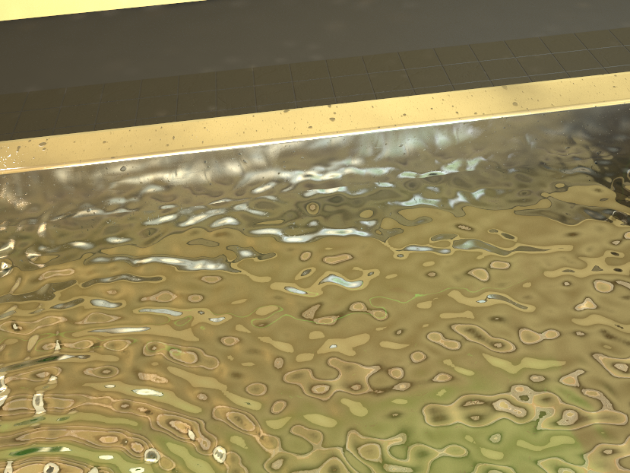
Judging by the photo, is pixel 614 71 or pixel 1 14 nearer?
pixel 614 71

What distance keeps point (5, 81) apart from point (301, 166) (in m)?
2.22

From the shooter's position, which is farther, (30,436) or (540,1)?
(540,1)

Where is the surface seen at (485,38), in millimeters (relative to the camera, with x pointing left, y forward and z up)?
(-744, 2925, 861)

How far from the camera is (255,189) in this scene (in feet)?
3.93

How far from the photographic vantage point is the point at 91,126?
102 inches

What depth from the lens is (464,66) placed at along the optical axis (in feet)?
9.04

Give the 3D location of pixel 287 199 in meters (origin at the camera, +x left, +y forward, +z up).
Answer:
(0.05, 1.20, 0.07)

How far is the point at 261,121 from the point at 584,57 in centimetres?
205

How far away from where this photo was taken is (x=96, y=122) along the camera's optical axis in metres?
2.61

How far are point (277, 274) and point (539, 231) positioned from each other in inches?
17.1

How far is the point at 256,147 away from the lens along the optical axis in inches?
44.8

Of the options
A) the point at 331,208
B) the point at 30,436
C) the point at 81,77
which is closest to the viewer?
the point at 30,436

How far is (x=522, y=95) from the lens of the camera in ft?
3.91

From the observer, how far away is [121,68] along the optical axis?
2923mm

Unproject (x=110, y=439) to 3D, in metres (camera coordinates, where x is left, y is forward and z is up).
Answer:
(0.26, 0.87, -0.26)

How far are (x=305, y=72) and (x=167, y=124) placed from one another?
5.55 ft

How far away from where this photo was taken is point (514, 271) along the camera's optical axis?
1.04m

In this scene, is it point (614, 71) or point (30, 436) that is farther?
point (614, 71)

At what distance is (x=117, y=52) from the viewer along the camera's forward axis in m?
3.03

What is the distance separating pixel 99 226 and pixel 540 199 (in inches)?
30.1

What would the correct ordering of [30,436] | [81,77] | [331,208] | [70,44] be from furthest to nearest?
[70,44]
[81,77]
[331,208]
[30,436]

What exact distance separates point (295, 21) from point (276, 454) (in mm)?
2646
